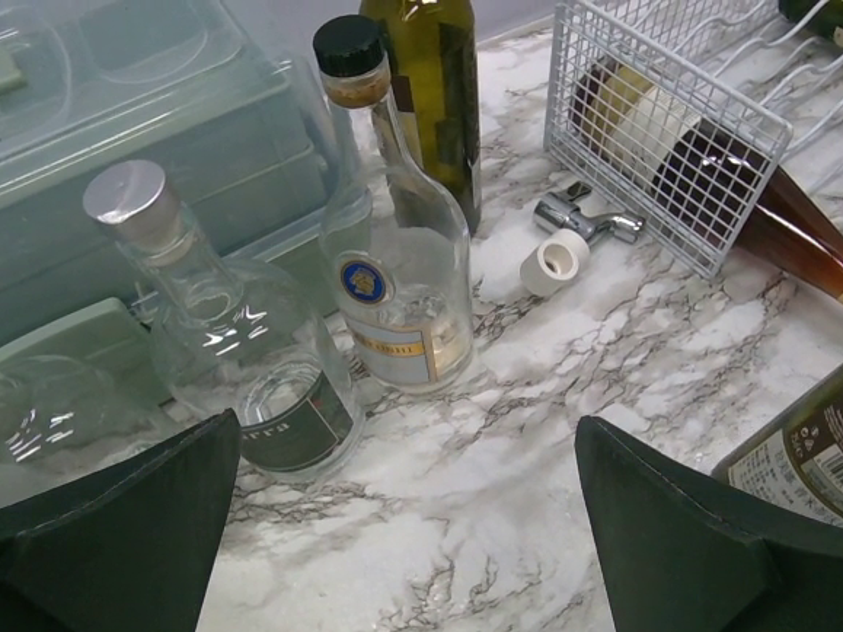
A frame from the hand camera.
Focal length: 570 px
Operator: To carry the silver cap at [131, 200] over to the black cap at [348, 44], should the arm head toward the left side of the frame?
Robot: No
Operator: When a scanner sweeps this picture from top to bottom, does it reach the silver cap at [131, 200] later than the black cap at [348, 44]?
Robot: Yes
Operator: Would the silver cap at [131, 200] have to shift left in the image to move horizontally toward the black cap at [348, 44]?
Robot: No
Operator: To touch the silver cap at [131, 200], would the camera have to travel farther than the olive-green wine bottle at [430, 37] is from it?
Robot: No
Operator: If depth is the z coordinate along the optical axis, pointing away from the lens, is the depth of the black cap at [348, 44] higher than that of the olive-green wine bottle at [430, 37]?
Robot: No
